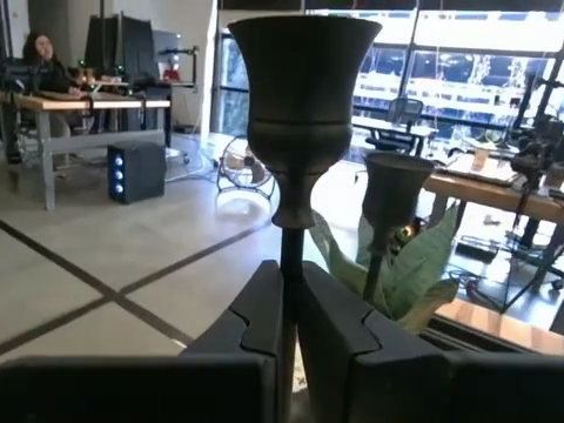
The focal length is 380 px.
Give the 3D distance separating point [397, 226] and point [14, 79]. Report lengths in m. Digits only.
3.75
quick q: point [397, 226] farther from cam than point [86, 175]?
no
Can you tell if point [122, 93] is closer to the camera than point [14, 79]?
no
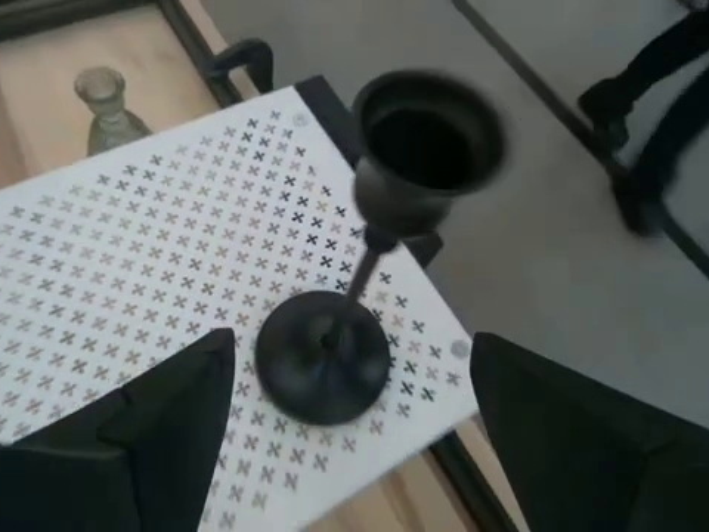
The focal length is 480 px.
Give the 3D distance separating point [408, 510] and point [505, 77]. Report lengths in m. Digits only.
1.82
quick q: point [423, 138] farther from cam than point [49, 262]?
no
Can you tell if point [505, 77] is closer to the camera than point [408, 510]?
no
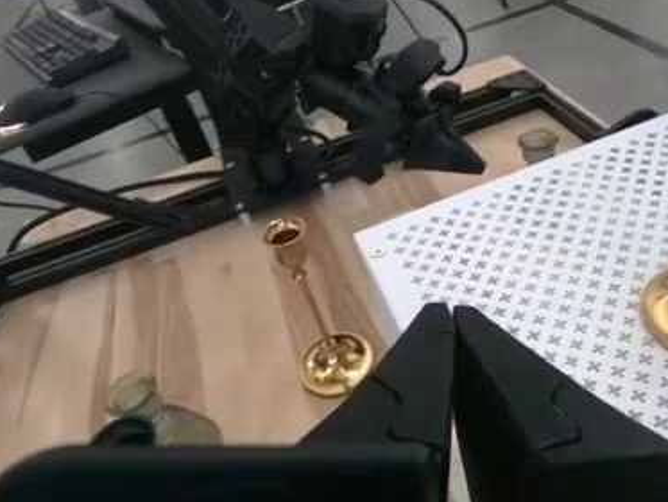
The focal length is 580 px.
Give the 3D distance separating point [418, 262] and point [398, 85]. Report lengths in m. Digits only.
0.27
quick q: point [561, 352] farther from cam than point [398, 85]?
no
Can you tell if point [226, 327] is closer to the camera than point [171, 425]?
no
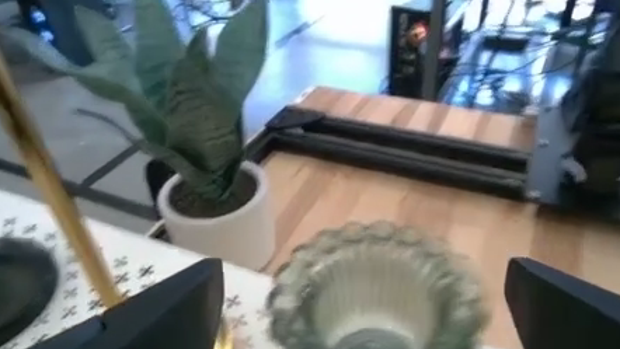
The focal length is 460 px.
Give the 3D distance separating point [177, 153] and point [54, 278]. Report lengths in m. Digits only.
0.15
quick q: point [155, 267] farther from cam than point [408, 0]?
no
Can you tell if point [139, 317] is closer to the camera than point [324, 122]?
yes
